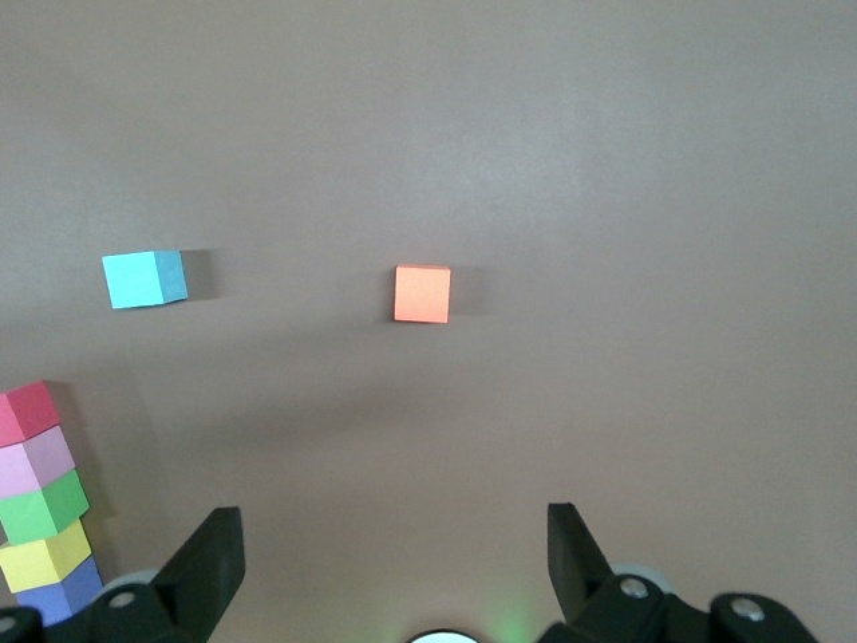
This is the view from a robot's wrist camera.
end effector to the orange block at pixel (421,284) axial ... 41.2 cm.
wrist-cam gripper alignment to the orange block at pixel (421,284) ... Right by 0.3 cm / up by 5.5 cm.
